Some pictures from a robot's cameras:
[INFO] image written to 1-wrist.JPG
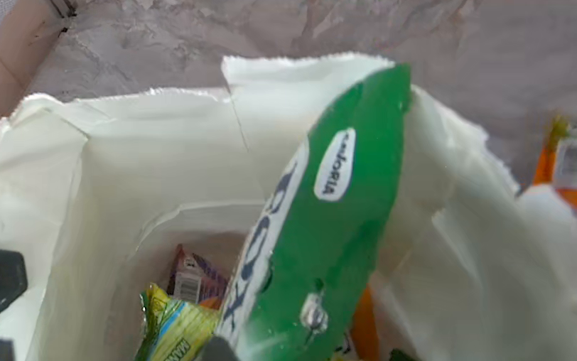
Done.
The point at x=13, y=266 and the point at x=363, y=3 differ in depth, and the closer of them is the point at x=13, y=266.
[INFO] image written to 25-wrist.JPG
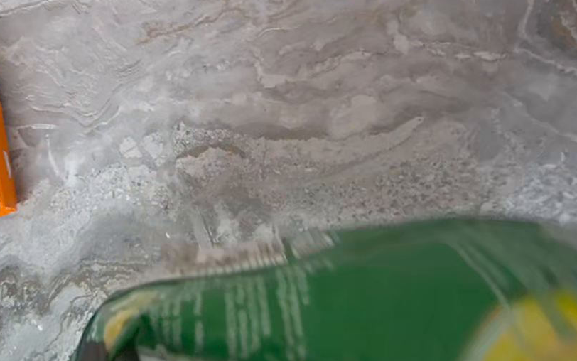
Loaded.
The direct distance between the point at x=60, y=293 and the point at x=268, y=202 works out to 14 centimeters.
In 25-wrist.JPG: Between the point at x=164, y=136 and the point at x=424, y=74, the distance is 13 centimeters.
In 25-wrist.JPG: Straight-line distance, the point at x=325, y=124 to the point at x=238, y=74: 5 centimeters.
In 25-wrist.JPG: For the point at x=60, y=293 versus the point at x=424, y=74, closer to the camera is the point at x=424, y=74.
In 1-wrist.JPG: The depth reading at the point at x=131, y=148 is 22 centimeters.
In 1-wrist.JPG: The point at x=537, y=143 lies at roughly 46 centimeters from the camera.
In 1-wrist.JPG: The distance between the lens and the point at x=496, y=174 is 16 centimeters.
